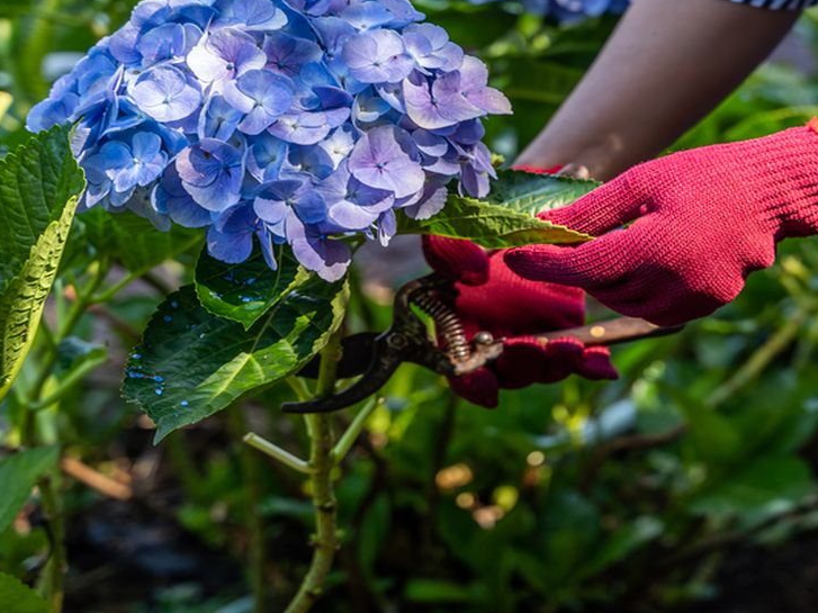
estimated width of the pruning shears: 5.3cm
the pruning shears size along longest axis: 19.8cm
